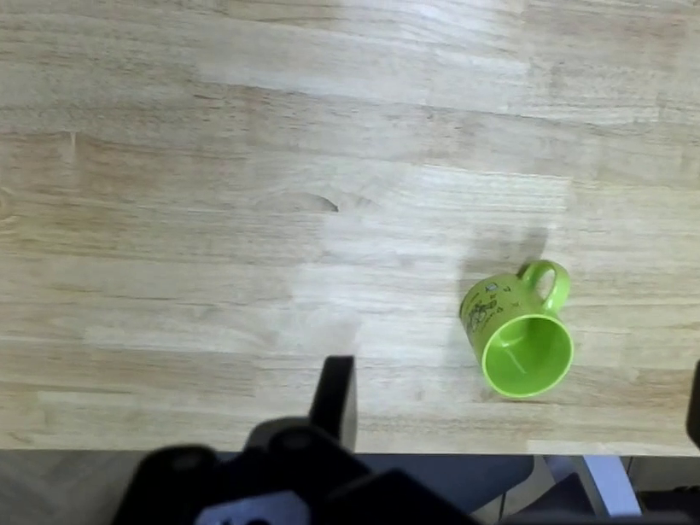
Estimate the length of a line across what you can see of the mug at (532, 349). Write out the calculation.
Real size ≈ 11.8 cm
Endpoints: (506, 274), (547, 390)
Apparent size = sqrt((547 - 506)^2 + (390 - 274)^2) = 123 px
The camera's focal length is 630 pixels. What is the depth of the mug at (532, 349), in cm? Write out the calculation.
Distance from the camera = focal length * real size / apparent size = 630 * 11.8 / 123 = 60.4 cm
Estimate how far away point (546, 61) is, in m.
0.549
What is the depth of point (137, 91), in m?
0.516
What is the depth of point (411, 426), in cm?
69.5
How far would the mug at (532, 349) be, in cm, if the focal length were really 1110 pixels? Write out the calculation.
Distance from the camera = focal length * real size / apparent size = 1110 * 11.8 / 123 = 106.5 cm
